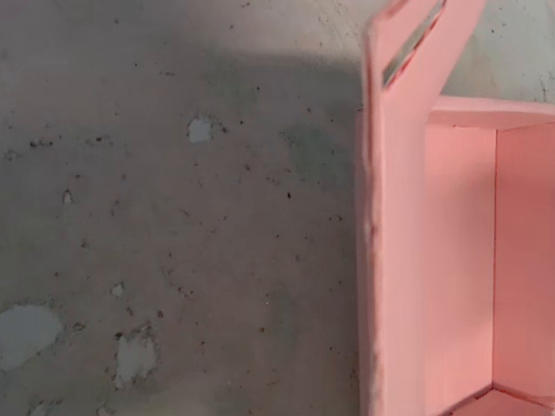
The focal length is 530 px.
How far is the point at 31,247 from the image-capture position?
0.21 metres

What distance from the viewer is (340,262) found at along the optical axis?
26.7 cm

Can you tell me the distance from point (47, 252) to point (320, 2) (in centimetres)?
19.1

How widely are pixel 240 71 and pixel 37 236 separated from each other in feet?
0.38

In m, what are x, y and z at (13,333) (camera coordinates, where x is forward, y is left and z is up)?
(0.196, 0.085, -0.040)

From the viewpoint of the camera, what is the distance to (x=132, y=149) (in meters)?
0.23

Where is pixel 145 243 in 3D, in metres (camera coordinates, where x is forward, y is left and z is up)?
(0.224, 0.049, -0.014)

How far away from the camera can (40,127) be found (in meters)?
0.22

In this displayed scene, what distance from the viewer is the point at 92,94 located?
0.762 ft

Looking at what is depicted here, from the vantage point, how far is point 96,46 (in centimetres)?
23.9

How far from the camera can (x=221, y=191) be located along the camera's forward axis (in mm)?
246

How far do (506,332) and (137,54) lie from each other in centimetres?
22.6

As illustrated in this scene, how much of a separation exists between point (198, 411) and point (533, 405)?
179 mm

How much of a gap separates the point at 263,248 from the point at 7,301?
0.10m

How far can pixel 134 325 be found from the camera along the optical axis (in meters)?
0.21

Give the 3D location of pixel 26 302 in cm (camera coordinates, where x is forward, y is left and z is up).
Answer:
(20.0, 8.2, -3.1)

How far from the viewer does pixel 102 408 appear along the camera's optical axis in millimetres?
201
